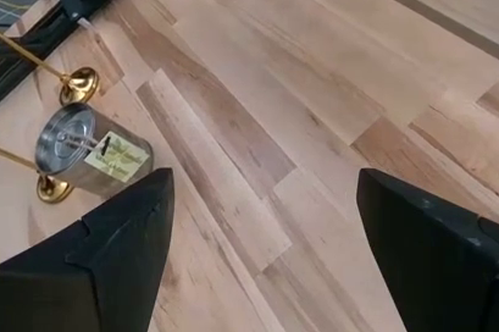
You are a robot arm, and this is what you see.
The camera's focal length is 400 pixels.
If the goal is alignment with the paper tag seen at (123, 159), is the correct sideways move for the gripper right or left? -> left
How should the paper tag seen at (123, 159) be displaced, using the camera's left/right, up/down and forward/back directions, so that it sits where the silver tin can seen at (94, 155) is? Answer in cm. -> 2.2 cm to the left; 0.5 cm up; 1.7 cm back
